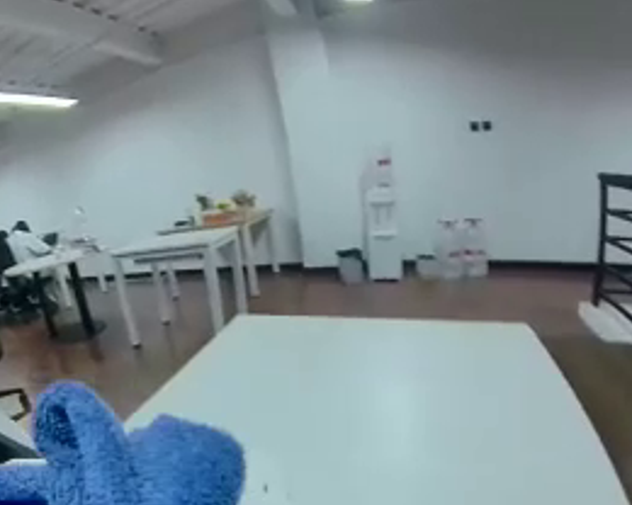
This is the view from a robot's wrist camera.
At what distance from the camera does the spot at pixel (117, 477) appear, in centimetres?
I'd estimate 5.8 centimetres.

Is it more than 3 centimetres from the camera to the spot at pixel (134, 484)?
yes

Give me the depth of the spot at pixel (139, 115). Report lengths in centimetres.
The camera is 406.5 centimetres from the spot at pixel (139, 115).

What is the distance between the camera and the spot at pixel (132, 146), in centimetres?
Its depth is about 412.9 centimetres.

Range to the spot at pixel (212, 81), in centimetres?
I'd estimate 395.8 centimetres.

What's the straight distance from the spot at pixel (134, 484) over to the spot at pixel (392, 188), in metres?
~3.853 metres

